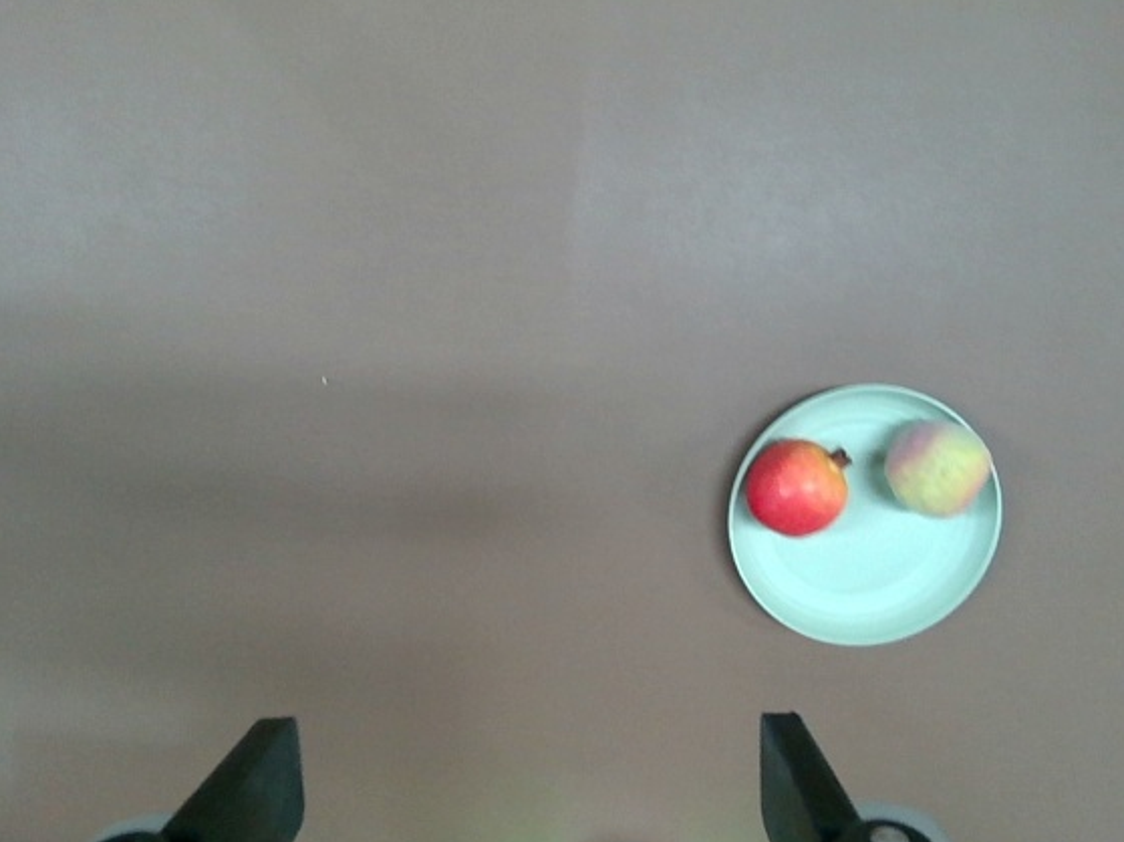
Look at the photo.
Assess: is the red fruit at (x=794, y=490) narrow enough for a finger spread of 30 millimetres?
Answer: No.
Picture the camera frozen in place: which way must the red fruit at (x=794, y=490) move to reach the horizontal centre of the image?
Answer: Left.
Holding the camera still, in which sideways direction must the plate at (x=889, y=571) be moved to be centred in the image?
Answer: Left.
